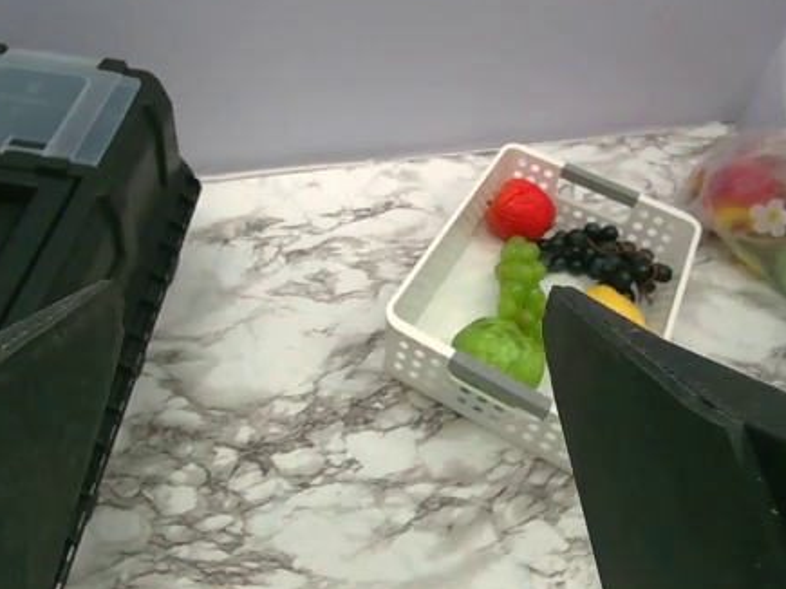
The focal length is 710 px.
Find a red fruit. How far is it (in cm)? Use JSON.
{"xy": [523, 208], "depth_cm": 71.1}
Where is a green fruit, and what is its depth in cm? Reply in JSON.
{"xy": [494, 342], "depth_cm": 56.0}
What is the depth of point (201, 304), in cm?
64.6
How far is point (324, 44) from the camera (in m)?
0.71
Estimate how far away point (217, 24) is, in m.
0.66
